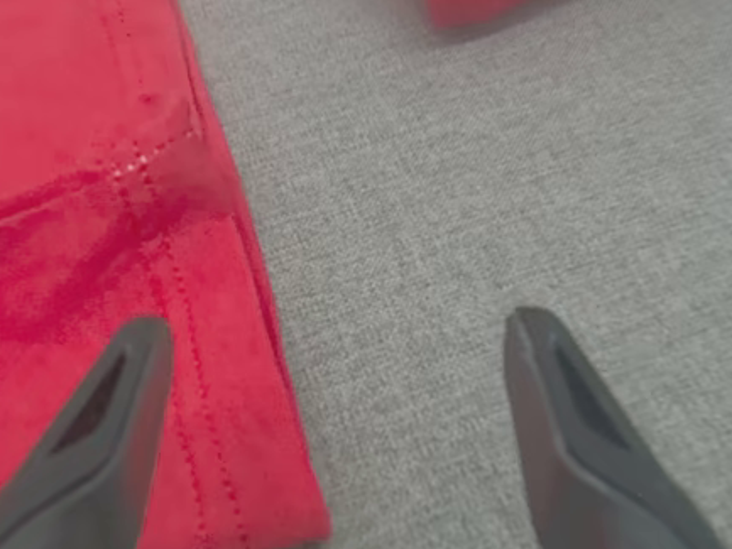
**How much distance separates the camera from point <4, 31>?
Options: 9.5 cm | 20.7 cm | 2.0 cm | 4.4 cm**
20.7 cm

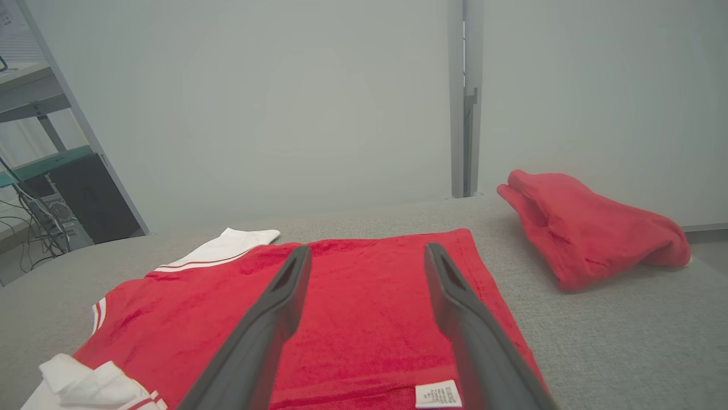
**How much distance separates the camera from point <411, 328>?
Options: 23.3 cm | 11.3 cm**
23.3 cm

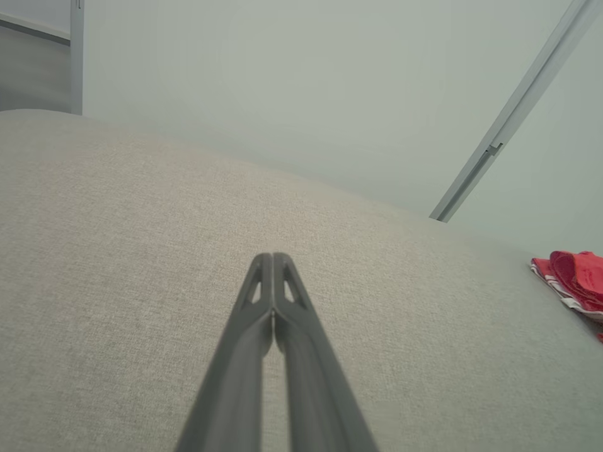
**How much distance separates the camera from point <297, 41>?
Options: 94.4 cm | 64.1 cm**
64.1 cm

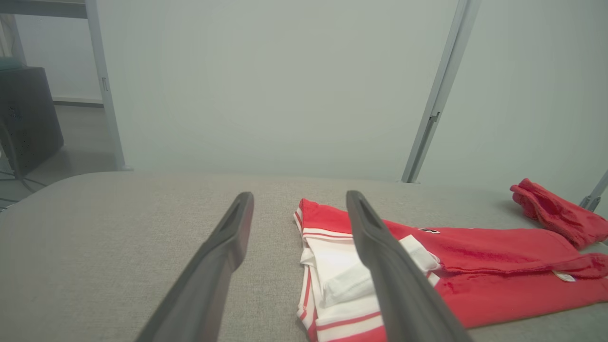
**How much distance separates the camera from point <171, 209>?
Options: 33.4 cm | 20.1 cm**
33.4 cm

